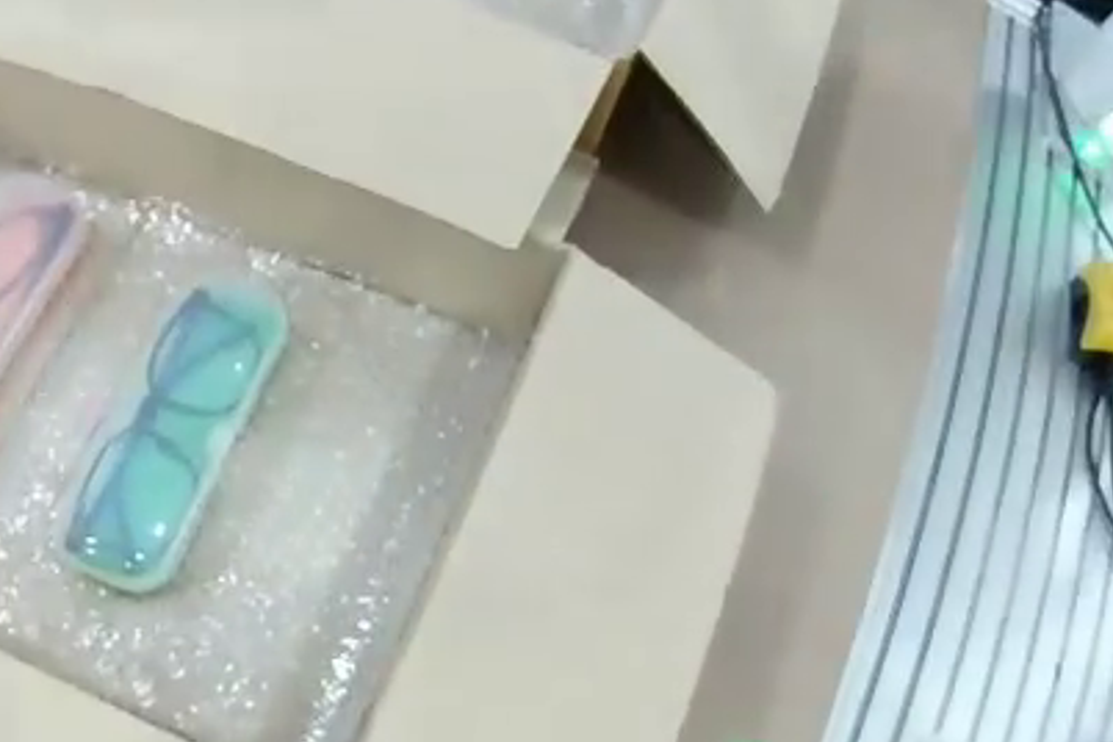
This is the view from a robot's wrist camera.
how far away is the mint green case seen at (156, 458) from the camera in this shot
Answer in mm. 451 millimetres.
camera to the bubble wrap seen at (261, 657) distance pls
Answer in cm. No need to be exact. Roughly 45 centimetres from the viewpoint.
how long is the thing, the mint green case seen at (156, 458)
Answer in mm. I'd guess 158 millimetres.
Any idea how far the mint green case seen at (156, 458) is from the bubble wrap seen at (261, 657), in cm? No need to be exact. Around 10 centimetres, point to point.
